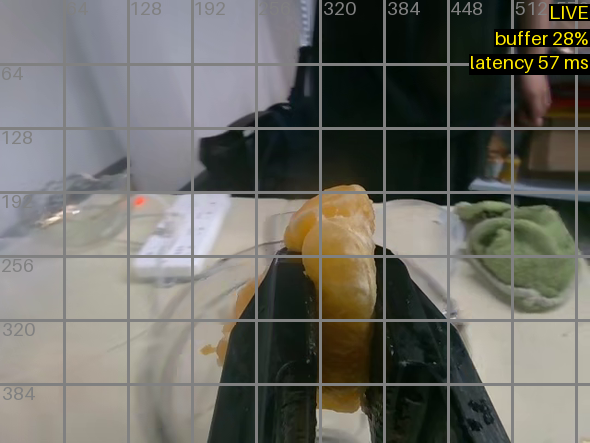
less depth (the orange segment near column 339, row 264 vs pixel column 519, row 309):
the orange segment near column 339, row 264
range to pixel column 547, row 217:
37.0 cm
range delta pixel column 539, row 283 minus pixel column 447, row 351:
29.5 cm
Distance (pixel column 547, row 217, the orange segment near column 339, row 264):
39.7 cm
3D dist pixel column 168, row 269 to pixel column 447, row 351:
40.0 cm
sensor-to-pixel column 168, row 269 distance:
42.0 cm
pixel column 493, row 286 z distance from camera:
38.3 cm
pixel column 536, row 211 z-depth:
38.0 cm
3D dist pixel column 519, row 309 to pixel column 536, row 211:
10.8 cm
